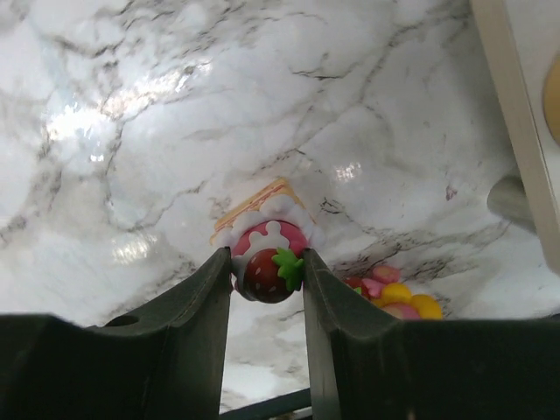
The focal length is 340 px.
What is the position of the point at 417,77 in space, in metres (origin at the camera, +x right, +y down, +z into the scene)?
(0.069, -0.070, 0.173)

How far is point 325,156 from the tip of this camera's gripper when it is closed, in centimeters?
6.8

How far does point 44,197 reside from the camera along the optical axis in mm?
183

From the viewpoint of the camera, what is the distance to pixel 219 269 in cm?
11.6

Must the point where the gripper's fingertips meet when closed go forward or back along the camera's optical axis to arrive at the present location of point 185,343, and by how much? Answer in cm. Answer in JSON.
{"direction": "back", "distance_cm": 7.5}

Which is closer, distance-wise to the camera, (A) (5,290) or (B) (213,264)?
(B) (213,264)

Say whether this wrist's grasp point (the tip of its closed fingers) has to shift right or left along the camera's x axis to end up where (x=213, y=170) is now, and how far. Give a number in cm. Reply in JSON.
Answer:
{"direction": "left", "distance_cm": 3.0}

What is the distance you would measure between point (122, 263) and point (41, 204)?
0.175 ft

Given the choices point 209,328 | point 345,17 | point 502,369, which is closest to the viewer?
point 502,369

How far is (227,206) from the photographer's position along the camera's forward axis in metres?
0.190

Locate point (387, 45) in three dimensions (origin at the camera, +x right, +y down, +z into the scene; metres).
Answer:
(0.052, -0.083, 0.167)

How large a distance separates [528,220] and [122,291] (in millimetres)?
228

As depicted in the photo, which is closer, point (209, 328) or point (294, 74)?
point (209, 328)

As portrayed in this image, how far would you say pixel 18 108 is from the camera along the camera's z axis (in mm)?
168

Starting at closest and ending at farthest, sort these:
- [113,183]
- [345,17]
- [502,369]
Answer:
[502,369], [345,17], [113,183]

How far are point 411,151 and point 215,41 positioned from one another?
116mm

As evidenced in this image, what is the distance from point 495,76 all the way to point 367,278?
0.115m

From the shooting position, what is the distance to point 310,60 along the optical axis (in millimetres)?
168

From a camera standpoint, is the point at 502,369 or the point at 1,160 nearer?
the point at 502,369

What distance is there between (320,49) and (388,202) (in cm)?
9.0

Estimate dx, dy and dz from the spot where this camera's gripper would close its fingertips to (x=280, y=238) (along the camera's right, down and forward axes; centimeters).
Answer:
(0.6, -0.8, 0.1)

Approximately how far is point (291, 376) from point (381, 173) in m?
0.149

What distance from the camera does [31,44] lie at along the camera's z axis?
0.159 metres

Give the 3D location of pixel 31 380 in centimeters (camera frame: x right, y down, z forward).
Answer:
(-2.5, 1.7, 3.4)

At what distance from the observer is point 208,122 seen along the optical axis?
0.574 ft

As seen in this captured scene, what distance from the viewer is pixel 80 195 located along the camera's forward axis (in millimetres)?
184

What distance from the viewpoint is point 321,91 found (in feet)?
0.568
